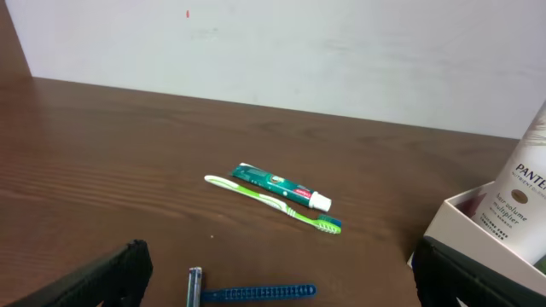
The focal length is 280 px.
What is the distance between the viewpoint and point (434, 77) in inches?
22.09

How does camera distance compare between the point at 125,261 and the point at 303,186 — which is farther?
the point at 303,186

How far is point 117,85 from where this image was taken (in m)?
0.61

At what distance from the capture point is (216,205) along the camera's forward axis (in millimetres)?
340

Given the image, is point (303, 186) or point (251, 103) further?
point (251, 103)

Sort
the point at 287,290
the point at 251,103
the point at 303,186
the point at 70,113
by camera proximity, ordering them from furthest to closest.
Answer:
1. the point at 251,103
2. the point at 70,113
3. the point at 303,186
4. the point at 287,290

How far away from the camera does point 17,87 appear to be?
55.6 cm

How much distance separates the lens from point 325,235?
319 millimetres

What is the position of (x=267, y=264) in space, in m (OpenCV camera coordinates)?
(-0.008, 0.111, 0.278)

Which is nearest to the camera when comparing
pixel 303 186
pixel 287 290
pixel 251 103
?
pixel 287 290

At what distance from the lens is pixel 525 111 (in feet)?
1.92

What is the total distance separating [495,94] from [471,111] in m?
0.05

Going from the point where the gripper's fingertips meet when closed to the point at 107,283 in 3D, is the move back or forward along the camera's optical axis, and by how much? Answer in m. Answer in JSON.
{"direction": "back", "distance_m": 0.023}

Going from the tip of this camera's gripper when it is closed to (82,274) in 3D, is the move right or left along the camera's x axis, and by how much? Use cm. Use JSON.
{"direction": "left", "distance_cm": 4.6}

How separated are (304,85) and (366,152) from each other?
197 mm

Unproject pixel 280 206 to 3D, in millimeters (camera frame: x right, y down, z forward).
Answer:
(6, 64, 340)

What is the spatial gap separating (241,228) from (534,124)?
278 mm

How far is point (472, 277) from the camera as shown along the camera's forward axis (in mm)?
67

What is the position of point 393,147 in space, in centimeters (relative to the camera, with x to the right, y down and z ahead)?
(22.3, -1.2, 52.1)

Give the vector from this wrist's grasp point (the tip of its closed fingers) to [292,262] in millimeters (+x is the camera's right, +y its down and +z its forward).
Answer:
(18, 77, 189)

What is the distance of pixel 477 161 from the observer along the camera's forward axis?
1.685 ft

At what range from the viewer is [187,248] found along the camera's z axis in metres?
0.28

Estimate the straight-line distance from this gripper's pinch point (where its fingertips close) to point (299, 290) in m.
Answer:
0.18

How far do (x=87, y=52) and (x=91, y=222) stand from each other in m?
0.45

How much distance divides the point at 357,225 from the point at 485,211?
13.5cm

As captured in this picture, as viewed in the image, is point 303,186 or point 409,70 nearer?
point 303,186

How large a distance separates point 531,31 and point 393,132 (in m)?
0.30
